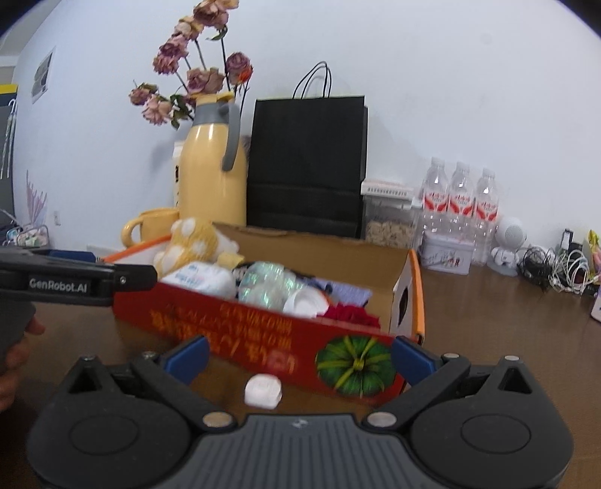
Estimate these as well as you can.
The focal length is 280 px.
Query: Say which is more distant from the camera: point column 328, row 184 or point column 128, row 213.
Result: point column 128, row 213
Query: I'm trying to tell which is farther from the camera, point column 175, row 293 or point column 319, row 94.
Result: point column 319, row 94
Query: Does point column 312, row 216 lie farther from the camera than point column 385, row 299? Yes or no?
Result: yes
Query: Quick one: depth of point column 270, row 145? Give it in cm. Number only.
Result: 56.9
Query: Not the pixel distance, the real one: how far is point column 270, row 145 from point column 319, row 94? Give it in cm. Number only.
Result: 19.2
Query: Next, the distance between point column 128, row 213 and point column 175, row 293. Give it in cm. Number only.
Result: 91.6
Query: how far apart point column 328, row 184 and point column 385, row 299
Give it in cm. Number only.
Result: 28.4
